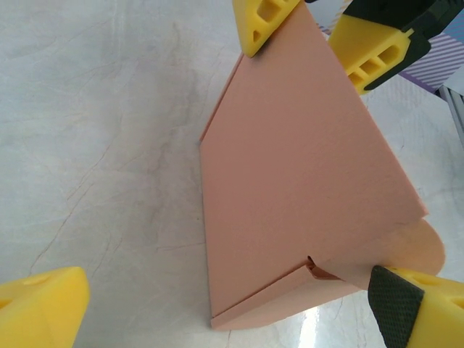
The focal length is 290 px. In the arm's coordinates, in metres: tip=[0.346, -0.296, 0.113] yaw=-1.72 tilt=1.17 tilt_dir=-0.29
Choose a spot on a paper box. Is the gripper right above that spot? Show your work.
Paper box: at (290, 188)
Where the gripper would land: (177, 337)
Gap right in the picture: about 0.024 m
Gap up in the picture: about 0.038 m
Picture right, in the arm's axes = (cos(yaw), sin(yaw)) = (cos(-1.72), sin(-1.72)) = (-0.149, -0.989)
Picture up, in the arm's axes = (-sin(yaw), cos(yaw)) = (0.989, -0.149)
Move = gap right * picture right + gap up * picture up = 0.024 * (-0.149, -0.989) + 0.038 * (0.989, -0.149) = (0.034, -0.029) m
Goal = tip + move = (0.346, -0.296) + (0.034, -0.029) = (0.380, -0.325) m
Length of the move = sqrt(0.034^2 + (-0.029)^2) = 0.045 m
Lined up (within 0.02 m)? 0.045 >= 0.02, so no
